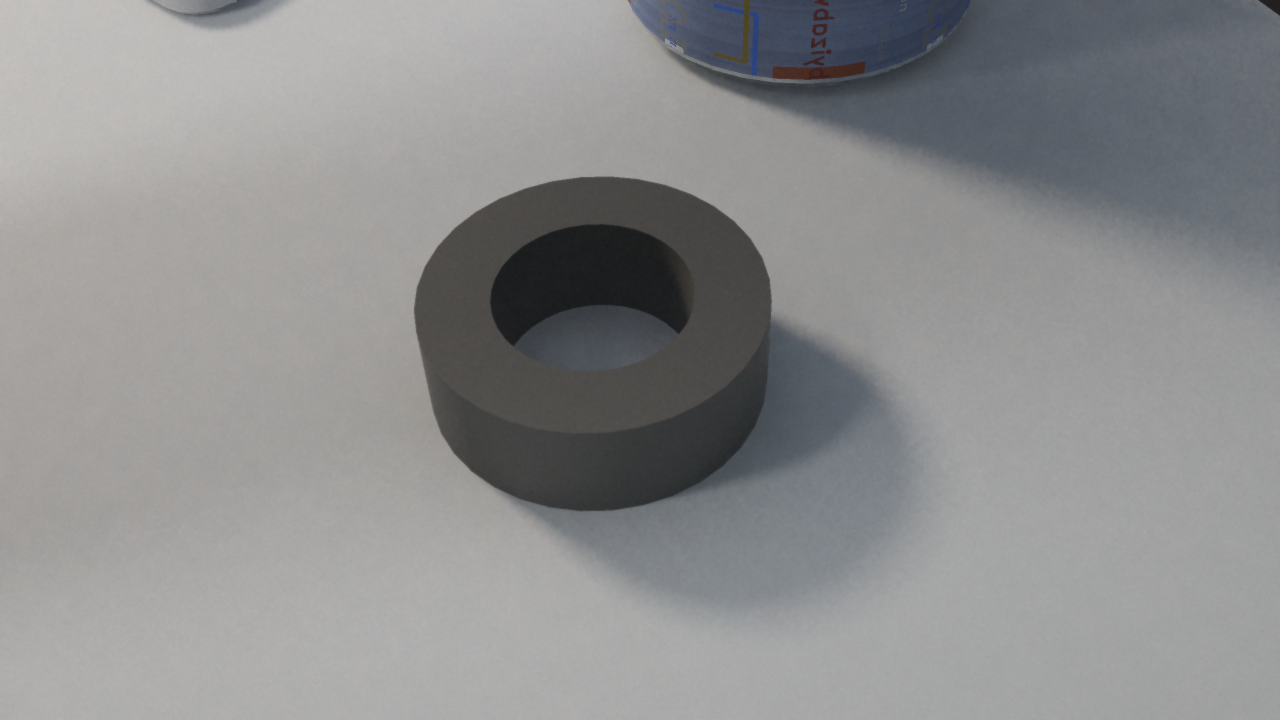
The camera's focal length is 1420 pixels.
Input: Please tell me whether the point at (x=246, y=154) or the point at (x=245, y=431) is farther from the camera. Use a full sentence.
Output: Of the pair the point at (x=246, y=154) and the point at (x=245, y=431), the one farther out is the point at (x=246, y=154).
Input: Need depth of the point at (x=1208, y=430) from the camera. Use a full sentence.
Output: The distance from the camera to the point at (x=1208, y=430) is 22.4 cm.
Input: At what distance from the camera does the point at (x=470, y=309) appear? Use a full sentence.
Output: The point at (x=470, y=309) has a depth from the camera of 22.0 cm.
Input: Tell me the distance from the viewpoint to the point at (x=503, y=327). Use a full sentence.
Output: Looking through the camera, the point at (x=503, y=327) is about 23.3 cm away.
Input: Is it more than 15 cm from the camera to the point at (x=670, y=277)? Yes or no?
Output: yes
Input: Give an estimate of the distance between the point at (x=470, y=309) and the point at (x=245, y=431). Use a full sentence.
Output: The estimated distance from the point at (x=245, y=431) to the point at (x=470, y=309) is 4.3 cm.
